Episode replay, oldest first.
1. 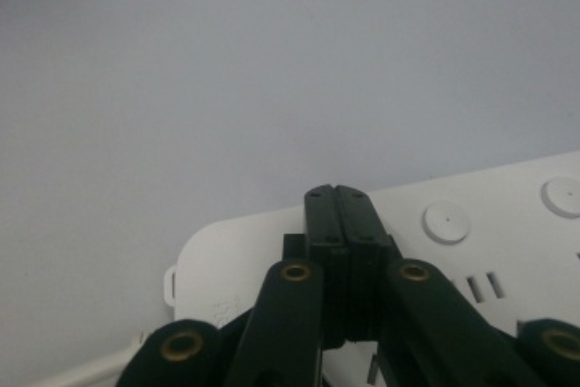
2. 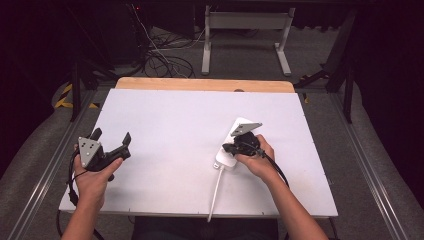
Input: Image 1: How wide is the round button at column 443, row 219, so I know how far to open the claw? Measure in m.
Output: ~0.015 meters
